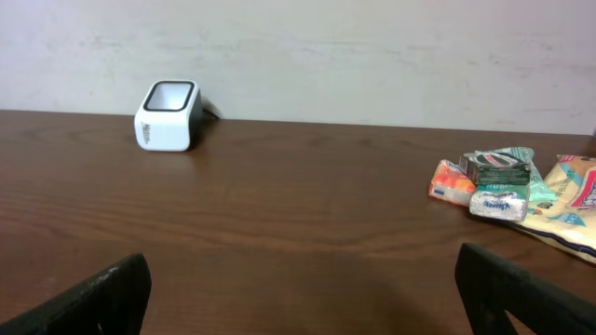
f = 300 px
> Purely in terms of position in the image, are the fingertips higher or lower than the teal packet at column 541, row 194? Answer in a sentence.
The fingertips are lower in the image.
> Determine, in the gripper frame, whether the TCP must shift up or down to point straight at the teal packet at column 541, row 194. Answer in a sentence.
For pointing at the teal packet at column 541, row 194, the required vertical shift in the tool frame is down.
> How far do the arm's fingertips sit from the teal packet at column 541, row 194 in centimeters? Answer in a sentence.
The fingertips are 40.7 centimetres from the teal packet at column 541, row 194.
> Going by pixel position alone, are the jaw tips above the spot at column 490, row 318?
Yes.
